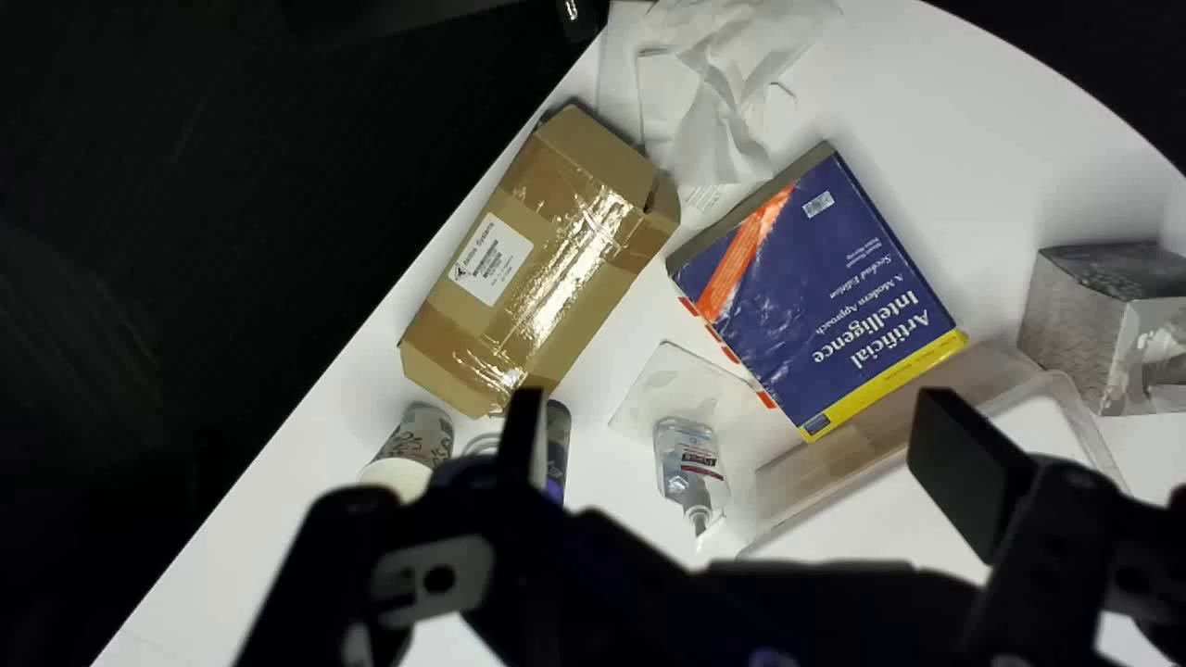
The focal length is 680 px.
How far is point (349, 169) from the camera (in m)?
1.410
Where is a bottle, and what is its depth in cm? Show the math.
Location: (693, 484)
Edge pixels: (658, 482), (722, 466)
Size in pixels = √((722 − 658)² + (482 − 466)²) = 66 px
True size ≈ 6.9 cm
Distance from the camera = focal length × true size / size in pixels = 680 × 6.9 / 66 = 71.1 cm
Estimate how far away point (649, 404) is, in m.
0.745
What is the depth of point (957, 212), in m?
0.647
